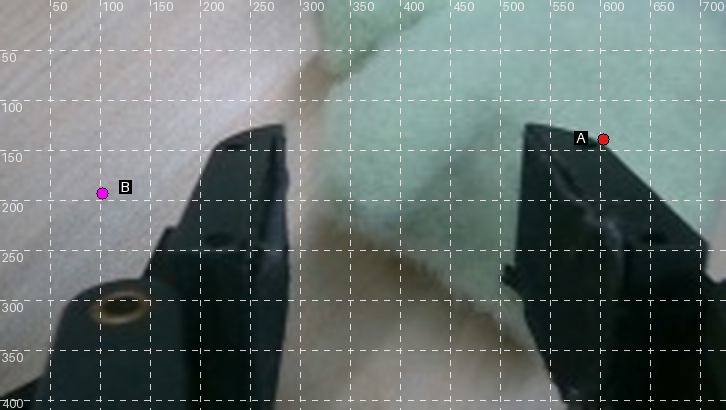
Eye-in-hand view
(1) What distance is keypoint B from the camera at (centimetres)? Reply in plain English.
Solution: 12.5 centimeters from the camera.
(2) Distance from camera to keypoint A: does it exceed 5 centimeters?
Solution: Yes
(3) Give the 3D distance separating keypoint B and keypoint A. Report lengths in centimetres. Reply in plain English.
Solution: That's roughly 8.2 centimeters.
